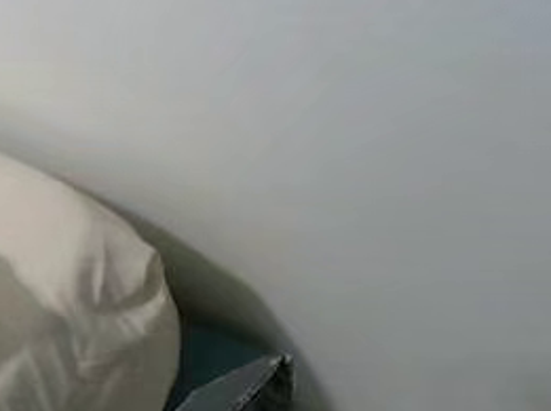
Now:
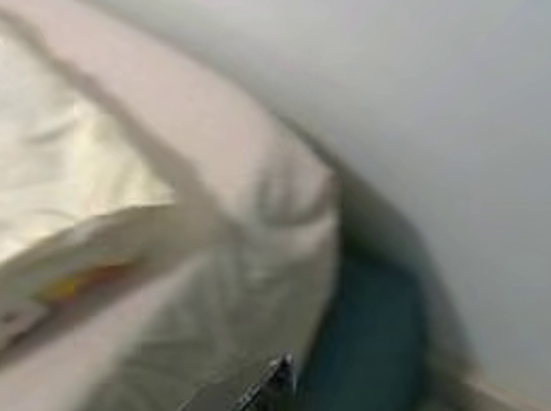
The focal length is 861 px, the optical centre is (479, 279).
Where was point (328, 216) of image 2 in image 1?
[159, 294]
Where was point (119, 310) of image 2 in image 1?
out of view
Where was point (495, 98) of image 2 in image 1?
[305, 162]
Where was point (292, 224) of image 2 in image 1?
[121, 308]
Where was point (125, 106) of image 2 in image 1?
out of view
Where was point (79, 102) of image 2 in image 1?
out of view
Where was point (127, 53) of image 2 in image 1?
out of view
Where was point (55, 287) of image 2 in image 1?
out of view
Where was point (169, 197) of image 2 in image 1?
out of view
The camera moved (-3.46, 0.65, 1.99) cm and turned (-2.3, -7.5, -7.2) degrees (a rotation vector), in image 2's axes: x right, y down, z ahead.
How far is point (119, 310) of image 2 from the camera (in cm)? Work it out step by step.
Same point in image 1: out of view, so can't triangulate
Depth ≈ 46.6 cm
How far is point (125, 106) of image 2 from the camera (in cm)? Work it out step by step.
Same point in image 1: out of view, so can't triangulate
Depth ≈ 53.4 cm
